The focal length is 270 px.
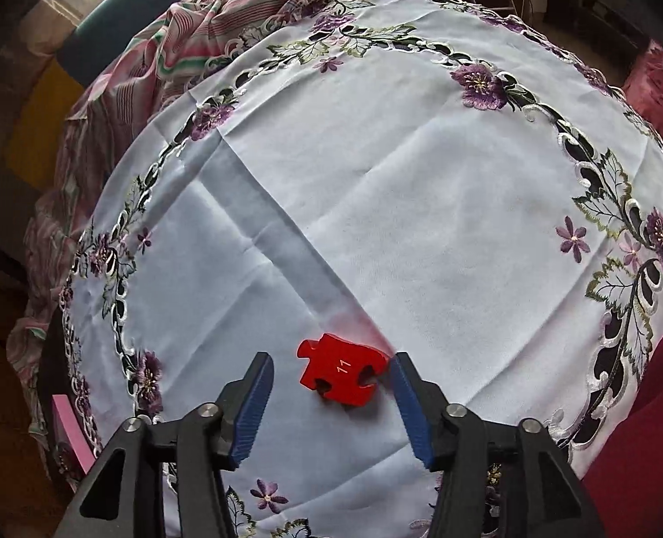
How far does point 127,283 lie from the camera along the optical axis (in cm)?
23.1

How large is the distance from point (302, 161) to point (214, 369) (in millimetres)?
166

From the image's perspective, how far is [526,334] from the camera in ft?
0.380

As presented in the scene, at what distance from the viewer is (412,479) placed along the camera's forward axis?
0.365 ft

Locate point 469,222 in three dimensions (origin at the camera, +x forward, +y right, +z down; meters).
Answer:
(0.143, 0.081, -0.029)

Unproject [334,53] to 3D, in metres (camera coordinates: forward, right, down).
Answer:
(0.223, 0.004, -0.233)

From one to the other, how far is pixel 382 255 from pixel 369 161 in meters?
0.069

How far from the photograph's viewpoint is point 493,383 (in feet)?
0.376

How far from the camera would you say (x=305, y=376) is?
134 millimetres

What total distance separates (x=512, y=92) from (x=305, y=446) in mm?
307

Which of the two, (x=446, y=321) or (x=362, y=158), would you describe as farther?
(x=362, y=158)

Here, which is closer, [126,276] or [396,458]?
[396,458]

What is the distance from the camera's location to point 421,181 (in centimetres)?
15.9

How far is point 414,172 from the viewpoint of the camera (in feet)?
0.532

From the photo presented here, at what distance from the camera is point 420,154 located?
0.165m

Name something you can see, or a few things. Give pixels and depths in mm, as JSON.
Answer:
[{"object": "white tablecloth", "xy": [381, 175], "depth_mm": 169}]

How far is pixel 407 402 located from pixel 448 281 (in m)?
0.075

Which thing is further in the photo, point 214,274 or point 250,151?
point 250,151
